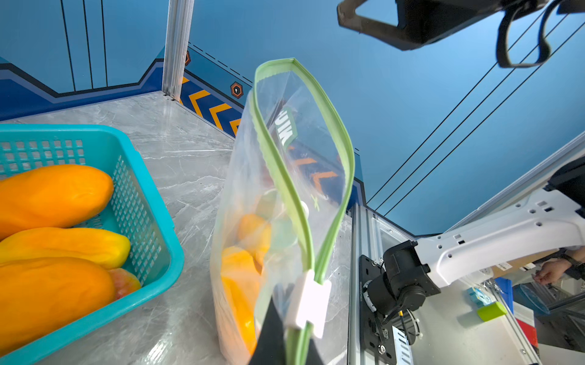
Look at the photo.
closer to camera (the spot at (139, 247) vs the white slider at (309, 303)) ... white slider at (309, 303)
depth order the spot at (222, 146) vs the spot at (455, 270) - farther ... spot at (222, 146)
the spot at (46, 97) distance from viewpoint (centimetres) ... 41.9
measured distance the white slider at (309, 303) to the spot at (46, 97) (centimetres) ... 63.9
the spot at (440, 186) vs the spot at (489, 252) nearer ... spot at (489, 252)
measured depth of the spot at (111, 16) (centimetres) ... 45.1
the spot at (489, 252) to the spot at (139, 247) dist (centimetres) ... 50.0
